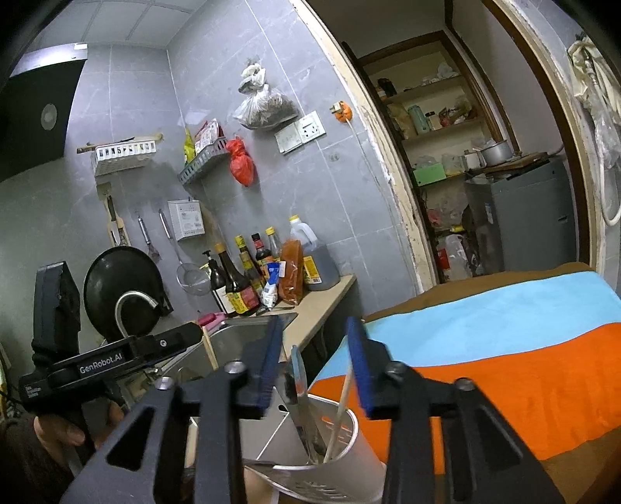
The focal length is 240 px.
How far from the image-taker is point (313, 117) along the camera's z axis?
649 millimetres

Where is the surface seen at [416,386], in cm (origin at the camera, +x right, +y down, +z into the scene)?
(3.5, 4.3, 6.8)

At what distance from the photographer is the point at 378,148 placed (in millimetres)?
623

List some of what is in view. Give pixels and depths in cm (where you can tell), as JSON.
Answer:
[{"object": "knife blade", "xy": [301, 392]}, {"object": "chopstick", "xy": [342, 411], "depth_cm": 12.9}]

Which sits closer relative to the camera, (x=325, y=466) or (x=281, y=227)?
(x=325, y=466)

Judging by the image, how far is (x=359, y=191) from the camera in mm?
689

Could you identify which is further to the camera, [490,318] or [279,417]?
[490,318]

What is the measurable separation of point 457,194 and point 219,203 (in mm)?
1699

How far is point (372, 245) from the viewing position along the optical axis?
733 mm

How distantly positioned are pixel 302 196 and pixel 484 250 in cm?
114.3

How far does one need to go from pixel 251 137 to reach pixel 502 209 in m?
1.053

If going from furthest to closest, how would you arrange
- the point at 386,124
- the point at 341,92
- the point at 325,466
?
the point at 386,124 > the point at 341,92 > the point at 325,466

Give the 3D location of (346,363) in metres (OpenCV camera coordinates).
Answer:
(0.055, 0.164, 0.358)

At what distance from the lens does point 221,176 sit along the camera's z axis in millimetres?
901

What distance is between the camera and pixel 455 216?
5.055 ft

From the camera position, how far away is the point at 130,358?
0.351 feet

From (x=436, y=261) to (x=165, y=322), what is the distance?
4.906ft

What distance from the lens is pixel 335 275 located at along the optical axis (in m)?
0.761
